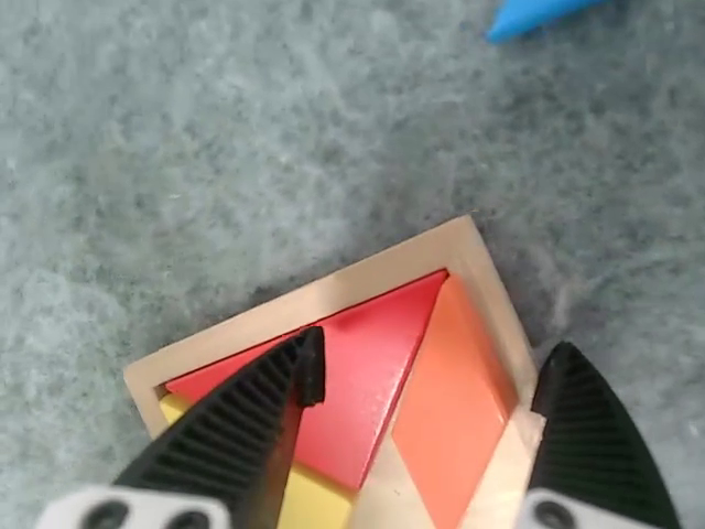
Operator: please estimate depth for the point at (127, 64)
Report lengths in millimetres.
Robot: Approximately 152 mm.
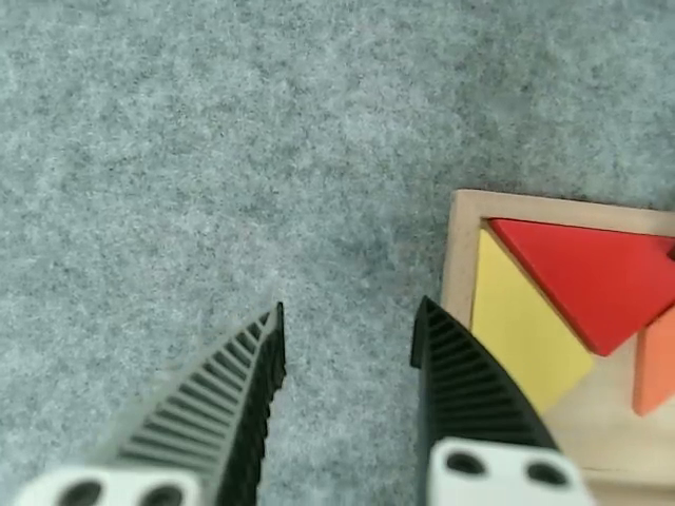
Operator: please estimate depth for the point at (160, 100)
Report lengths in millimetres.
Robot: Approximately 187 mm.
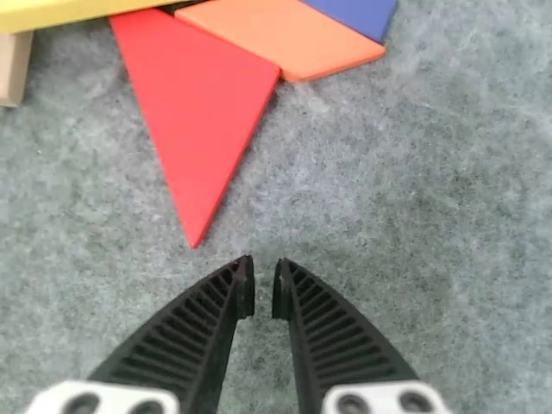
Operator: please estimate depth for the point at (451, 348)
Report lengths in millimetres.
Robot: Approximately 142 mm.
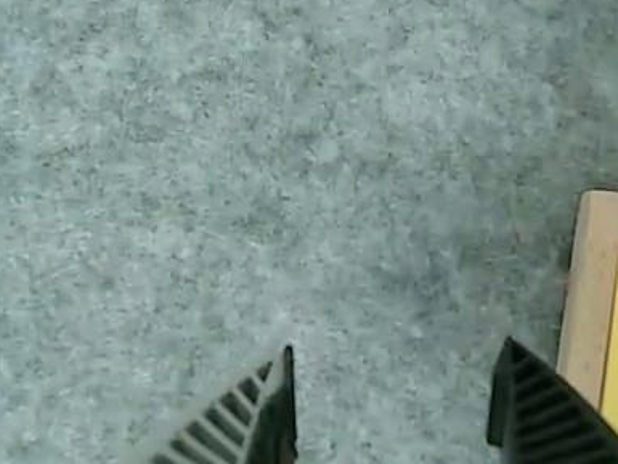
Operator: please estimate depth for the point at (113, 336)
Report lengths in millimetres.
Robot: Approximately 198 mm.
